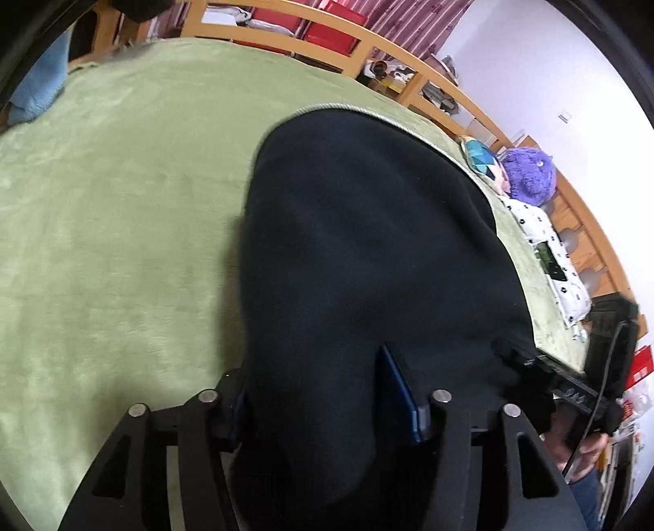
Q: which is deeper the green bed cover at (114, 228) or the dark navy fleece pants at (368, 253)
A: The green bed cover
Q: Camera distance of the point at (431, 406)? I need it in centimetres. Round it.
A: About 7 cm
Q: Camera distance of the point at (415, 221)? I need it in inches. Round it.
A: About 6 in
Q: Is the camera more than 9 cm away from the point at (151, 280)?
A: Yes
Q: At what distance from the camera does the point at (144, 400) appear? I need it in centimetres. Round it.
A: About 11 cm
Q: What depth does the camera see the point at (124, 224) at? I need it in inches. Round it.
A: About 6 in
